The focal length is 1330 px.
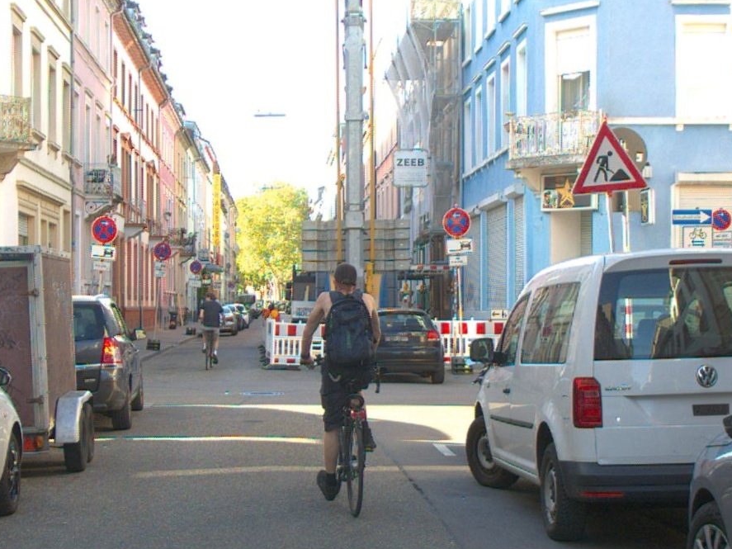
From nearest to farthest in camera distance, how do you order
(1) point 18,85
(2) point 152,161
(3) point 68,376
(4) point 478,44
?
(3) point 68,376
(1) point 18,85
(4) point 478,44
(2) point 152,161

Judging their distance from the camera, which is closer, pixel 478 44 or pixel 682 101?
pixel 682 101

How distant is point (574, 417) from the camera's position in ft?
28.3

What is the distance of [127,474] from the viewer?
1179 cm

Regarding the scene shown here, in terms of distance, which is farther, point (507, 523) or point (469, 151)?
point (469, 151)

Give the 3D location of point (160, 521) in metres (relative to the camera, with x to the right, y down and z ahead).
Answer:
(-1.44, 1.65, 9.25)

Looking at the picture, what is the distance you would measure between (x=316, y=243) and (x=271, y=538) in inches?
1225

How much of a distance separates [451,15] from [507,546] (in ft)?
110

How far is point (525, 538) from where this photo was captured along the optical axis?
28.3 ft

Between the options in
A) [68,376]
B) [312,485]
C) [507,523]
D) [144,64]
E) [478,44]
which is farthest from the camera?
[144,64]

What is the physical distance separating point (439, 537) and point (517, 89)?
979 inches

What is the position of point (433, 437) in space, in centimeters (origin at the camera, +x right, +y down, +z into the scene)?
(77, 179, 1537)

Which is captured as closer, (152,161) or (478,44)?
(478,44)

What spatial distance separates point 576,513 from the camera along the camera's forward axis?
28.2ft

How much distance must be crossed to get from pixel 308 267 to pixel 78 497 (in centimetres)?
2902

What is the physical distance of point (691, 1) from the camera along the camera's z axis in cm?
2912

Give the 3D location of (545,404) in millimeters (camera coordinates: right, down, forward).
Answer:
(1247, 864, 9383)

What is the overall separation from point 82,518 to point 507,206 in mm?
25128

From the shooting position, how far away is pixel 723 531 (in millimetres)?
6519

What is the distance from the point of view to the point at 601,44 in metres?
29.2

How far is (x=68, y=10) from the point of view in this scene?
3902 centimetres

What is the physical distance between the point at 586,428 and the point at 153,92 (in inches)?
2329

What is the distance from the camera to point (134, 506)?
32.5 feet
